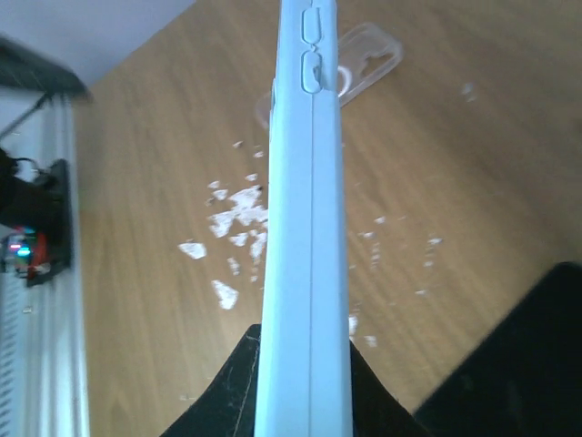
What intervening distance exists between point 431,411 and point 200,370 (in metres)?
0.18

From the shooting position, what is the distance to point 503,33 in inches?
12.14

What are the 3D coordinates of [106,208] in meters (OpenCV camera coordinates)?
(-0.234, -0.014, 0.445)

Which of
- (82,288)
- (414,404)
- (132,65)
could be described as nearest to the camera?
(414,404)

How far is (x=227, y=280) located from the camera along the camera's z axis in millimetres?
323

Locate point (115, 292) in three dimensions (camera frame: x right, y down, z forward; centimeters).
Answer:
(-19.0, 7.8, 37.8)

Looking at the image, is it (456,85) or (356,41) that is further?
(356,41)

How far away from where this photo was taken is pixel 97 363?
0.35 meters

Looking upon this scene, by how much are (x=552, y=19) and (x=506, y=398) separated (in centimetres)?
30.0

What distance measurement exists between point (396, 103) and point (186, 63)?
33.1 cm

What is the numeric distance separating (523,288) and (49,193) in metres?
0.55

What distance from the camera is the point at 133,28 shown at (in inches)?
24.59

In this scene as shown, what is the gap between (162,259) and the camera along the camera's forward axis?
1.208 ft

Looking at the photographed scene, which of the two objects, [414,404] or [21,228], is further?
[21,228]

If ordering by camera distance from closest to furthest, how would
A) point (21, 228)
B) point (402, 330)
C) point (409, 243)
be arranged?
point (402, 330) < point (409, 243) < point (21, 228)

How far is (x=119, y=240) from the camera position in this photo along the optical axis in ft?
1.34

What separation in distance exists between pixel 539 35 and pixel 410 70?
0.340ft

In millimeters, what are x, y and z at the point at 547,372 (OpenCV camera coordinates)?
(142, 85, 196)

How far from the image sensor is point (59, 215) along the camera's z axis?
0.47m

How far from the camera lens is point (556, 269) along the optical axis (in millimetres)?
214

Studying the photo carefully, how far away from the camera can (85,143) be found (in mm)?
541

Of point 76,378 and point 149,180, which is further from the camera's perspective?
point 149,180

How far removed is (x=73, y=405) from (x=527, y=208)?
0.43 meters
